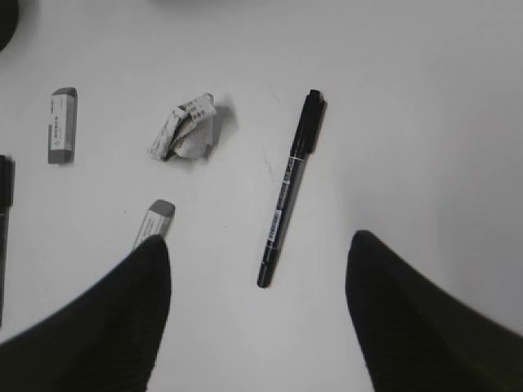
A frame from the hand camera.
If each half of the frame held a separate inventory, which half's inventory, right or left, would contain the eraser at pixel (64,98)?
Left
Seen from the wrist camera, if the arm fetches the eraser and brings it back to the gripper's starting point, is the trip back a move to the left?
No
